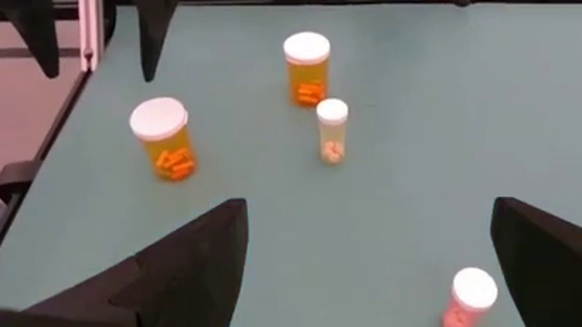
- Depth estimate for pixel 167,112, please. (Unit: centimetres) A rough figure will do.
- Approximately 39 centimetres
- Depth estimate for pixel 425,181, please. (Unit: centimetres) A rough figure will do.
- Approximately 40 centimetres
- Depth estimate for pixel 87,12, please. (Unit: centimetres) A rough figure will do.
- Approximately 54 centimetres
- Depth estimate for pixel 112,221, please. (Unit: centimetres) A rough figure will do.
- Approximately 40 centimetres
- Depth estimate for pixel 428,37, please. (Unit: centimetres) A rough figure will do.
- Approximately 53 centimetres
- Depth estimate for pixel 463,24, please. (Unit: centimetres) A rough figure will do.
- Approximately 54 centimetres
